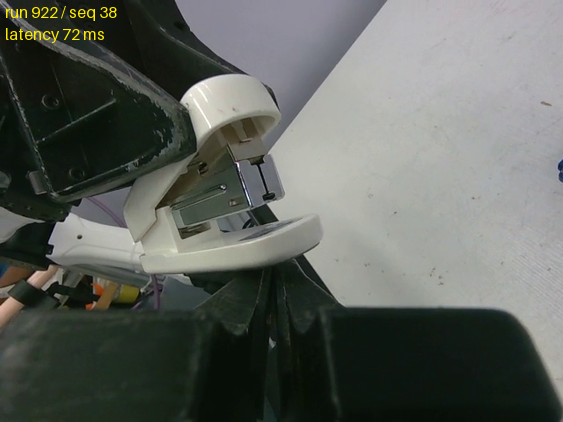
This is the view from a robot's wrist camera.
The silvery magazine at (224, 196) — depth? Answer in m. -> 0.120m.
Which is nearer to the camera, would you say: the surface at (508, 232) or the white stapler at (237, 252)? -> The white stapler at (237, 252).
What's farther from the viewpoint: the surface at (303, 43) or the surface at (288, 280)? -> The surface at (303, 43).
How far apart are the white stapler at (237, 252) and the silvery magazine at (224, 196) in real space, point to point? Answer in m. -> 0.021m.
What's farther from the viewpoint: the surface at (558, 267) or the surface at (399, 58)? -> The surface at (399, 58).
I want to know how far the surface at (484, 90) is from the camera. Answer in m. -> 0.449m.
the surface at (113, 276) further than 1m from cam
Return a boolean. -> False
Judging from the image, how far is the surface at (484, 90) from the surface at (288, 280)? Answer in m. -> 0.472m.
